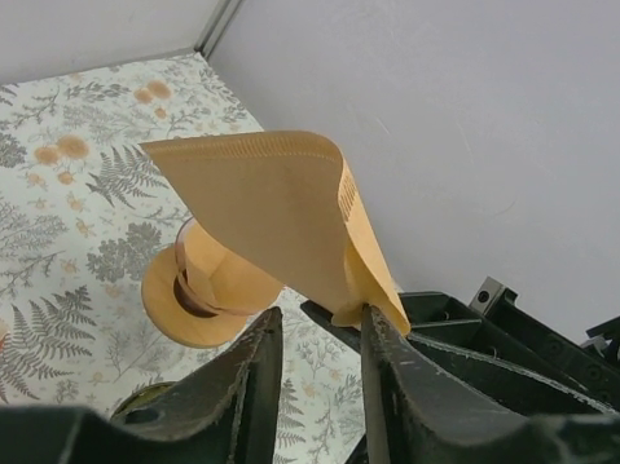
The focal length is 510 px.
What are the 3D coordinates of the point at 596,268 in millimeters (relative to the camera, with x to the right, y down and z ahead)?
(476, 60, 822)

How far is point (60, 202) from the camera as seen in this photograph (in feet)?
2.190

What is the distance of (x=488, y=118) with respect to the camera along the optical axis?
0.817 metres

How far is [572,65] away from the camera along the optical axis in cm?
72.7

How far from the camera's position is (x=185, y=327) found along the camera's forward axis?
51.1 cm

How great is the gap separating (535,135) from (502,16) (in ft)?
0.610

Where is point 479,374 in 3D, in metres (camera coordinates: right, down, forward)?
(0.064, 0.054, 0.187)

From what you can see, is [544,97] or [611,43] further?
[544,97]

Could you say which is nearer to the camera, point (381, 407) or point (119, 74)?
point (381, 407)

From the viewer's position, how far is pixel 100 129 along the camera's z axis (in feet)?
2.512

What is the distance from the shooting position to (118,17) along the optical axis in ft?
2.577

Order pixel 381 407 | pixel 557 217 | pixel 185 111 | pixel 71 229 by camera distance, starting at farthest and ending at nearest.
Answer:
pixel 185 111 → pixel 557 217 → pixel 71 229 → pixel 381 407

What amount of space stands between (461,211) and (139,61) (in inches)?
24.53

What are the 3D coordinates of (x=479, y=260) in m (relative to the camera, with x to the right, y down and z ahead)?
(0.314, 0.053, 0.927)

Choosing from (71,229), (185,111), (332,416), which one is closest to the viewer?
(71,229)

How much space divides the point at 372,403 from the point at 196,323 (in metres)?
0.436

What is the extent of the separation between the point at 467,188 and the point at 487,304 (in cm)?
67.9

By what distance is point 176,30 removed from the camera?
3.048ft

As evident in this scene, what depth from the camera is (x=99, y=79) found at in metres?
0.816

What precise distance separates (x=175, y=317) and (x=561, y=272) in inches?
26.14

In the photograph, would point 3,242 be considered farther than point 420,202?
No

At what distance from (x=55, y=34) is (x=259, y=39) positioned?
0.377 metres

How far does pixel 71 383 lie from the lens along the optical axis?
0.559m
